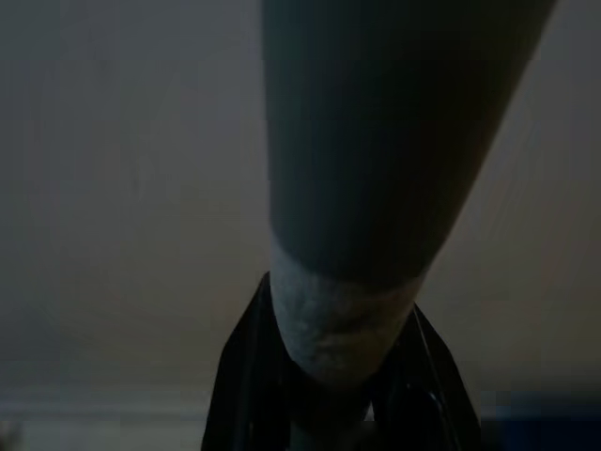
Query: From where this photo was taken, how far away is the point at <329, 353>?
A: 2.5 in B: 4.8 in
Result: A
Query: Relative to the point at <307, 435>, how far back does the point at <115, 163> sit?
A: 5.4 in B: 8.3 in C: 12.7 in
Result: C
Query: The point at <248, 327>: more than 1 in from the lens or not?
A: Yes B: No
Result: A
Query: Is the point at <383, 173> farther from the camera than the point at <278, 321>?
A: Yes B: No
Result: B
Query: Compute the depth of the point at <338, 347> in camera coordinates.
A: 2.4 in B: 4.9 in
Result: A
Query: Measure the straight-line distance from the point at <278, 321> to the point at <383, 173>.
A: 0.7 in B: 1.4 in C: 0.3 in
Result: B
